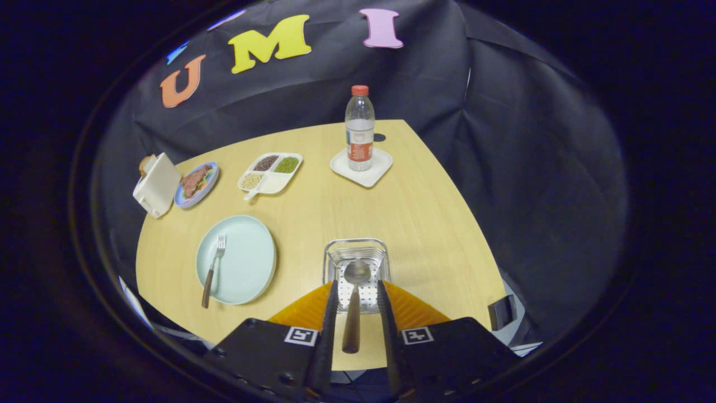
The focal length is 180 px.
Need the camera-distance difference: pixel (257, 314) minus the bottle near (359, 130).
-122 millimetres
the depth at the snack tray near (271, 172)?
423 millimetres
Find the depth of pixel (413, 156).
492 millimetres
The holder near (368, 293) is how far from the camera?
241 millimetres
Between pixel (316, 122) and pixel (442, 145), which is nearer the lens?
pixel (316, 122)
